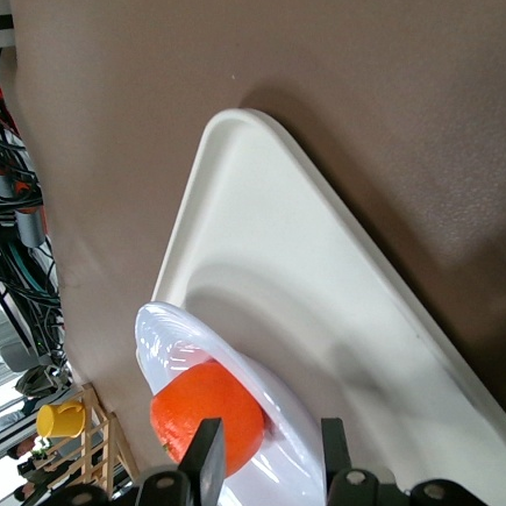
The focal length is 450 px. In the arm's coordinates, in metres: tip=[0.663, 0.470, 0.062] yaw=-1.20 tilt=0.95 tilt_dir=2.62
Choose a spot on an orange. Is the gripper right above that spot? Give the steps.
Orange: pixel (206, 391)
Where the gripper would land: (367, 361)
Error right in the image ≈ -0.080 m
Error up in the image ≈ -0.060 m
Image right, in the arm's axes = (cos(yaw), sin(yaw)) = (cos(-1.20), sin(-1.20)) = (0.362, -0.932)
Image up, in the arm's axes = (-sin(yaw), cos(yaw)) = (0.932, 0.362)
Move = error right × image right + error up × image up = -0.080 × (0.362, -0.932) + (-0.060) × (0.932, 0.362) = (-0.085, 0.053) m
New position = tip + move = (0.663, 0.470) + (-0.085, 0.053) = (0.578, 0.523) m
Distance to move = √((-0.085)² + 0.053²) = 0.100 m
Lined up (within 0.02 m)? 0.100 ≥ 0.02, so no
